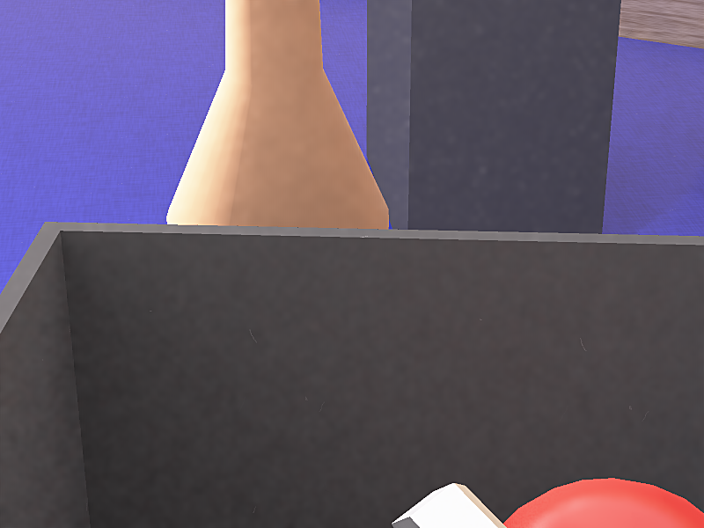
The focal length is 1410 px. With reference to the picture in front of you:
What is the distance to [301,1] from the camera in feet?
1.448

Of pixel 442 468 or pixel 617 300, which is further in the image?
pixel 442 468

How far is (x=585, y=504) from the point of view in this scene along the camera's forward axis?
0.318 metres

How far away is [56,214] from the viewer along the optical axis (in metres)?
2.541

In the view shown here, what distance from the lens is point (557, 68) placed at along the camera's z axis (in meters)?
2.198

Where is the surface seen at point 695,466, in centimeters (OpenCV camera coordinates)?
(10.0, 5.9, 41.2)

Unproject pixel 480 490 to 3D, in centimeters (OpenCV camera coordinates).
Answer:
(3.8, 6.7, 42.0)

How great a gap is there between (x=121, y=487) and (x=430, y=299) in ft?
0.372

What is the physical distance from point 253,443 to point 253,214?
7.7 cm

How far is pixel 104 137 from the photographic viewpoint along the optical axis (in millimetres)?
2887

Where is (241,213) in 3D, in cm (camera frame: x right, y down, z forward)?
(-3.5, -1.6, 45.2)

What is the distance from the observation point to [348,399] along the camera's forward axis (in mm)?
409

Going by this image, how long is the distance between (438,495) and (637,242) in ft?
0.393

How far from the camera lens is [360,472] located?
0.420m

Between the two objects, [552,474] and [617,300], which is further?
[552,474]

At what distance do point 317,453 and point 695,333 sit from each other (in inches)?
4.51

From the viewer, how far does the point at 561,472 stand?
41.6cm

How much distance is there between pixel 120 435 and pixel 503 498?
0.379 ft

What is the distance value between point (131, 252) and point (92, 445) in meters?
0.066

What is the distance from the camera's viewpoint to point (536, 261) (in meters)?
0.386
